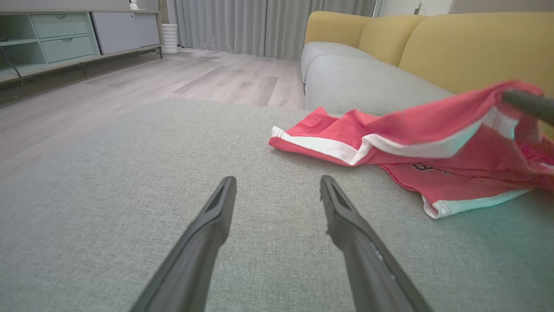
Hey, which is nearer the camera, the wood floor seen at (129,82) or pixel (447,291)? That's pixel (447,291).
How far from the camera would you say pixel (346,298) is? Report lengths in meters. Roughly 0.143 m from the viewpoint.
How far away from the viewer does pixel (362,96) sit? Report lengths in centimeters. That's 63.7 cm.
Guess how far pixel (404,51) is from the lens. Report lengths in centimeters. Its depth is about 137.8 cm.
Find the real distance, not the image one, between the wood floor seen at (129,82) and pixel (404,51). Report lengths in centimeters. It comes to 204.0 cm.
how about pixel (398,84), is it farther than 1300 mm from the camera no
